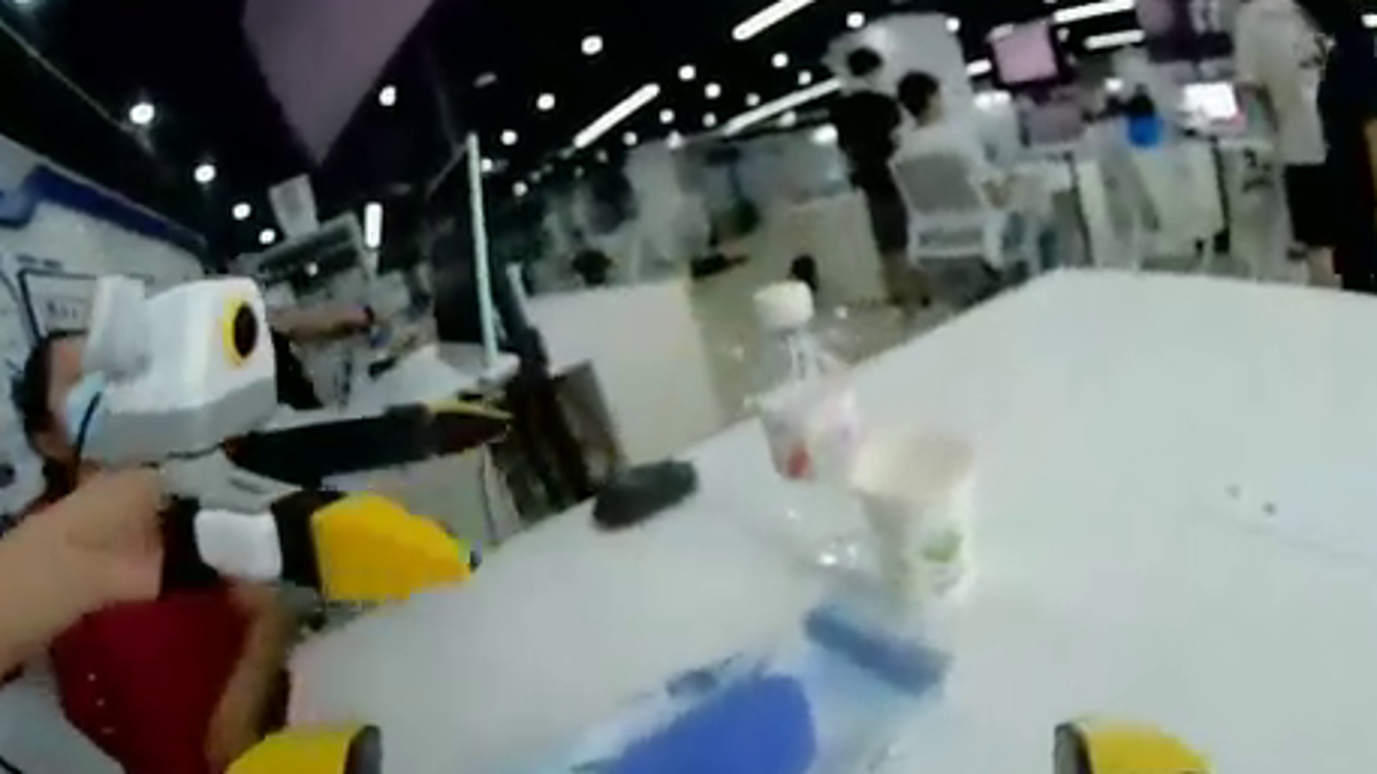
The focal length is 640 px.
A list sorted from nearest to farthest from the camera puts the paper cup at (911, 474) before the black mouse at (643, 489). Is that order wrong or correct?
correct
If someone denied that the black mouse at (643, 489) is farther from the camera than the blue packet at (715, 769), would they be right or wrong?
wrong
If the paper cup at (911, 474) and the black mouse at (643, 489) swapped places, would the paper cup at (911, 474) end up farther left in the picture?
yes
